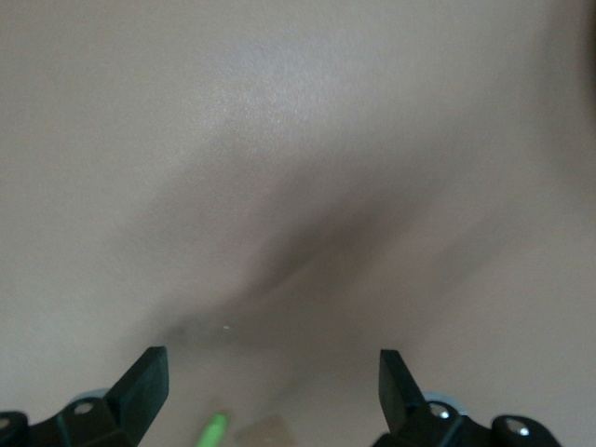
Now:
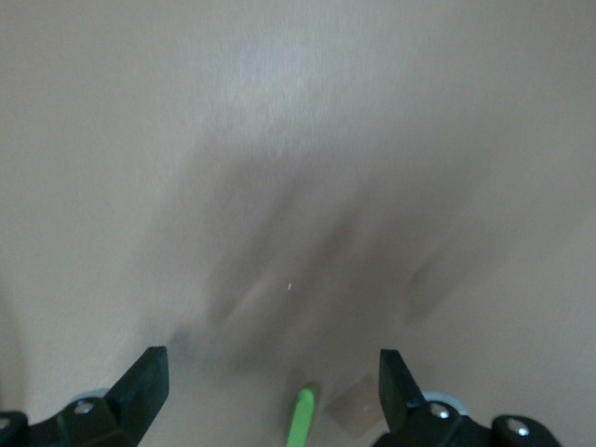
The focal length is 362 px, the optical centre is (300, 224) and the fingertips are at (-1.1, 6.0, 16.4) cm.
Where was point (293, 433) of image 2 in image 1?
out of view
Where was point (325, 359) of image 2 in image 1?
[242, 394]
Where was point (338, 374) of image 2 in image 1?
[251, 405]
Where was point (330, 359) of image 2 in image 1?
[246, 395]
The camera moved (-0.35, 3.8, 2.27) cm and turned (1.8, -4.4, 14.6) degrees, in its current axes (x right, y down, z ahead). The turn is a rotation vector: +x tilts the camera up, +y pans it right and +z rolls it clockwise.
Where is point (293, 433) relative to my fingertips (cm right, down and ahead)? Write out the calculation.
In image 1: out of view, so can't triangulate
Depth ≈ 17.4 cm
Right of the camera = (x − centre x) × depth ÷ focal length = (293 − 300) × 17.4 ÷ 362 = -0.3 cm
Down from the camera = (y − centre y) × depth ÷ focal length = (433 − 224) × 17.4 ÷ 362 = 10.0 cm
Offset = (right, down, depth) − fingertips = (-0.3, 10.0, 17.4) − (-1.1, 6.0, 16.4) = (0.8, 4.0, 1.0) cm
Between the fingers? no
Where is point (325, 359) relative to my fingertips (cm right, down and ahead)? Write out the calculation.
In image 1: (242, 394)
Lens distortion: small
Without the rotation = (242, 394) rotated by (-1.8, 4.4, -14.6) degrees = (316, 413)
Shift in y = 413 − 359 = 54 px
Pixels from centre = 413 − 224 = 189 px
Depth = (focal length × move down − pixels from centre × move ahead) ÷ shift = (362 × 3.8 − 189 × 2.27) ÷ 54 = (1375.6 − 429.03) ÷ 54 = 946.57 ÷ 54 = 17.5 cm
Right of the camera = (x − centre x) × depth ÷ focal length = (325 − 300) × 17.5 ÷ 362 = 1.2 cm
Down from the camera = (y − centre y) × depth ÷ focal length = (359 − 224) × 17.5 ÷ 362 = 6.5 cm
Offset = (right, down, depth) − fingertips = (1.2, 6.5, 17.5) − (-1.1, 6.0, 16.4) = (2.3, 0.5, 1.1) cm
Between the fingers? maybe
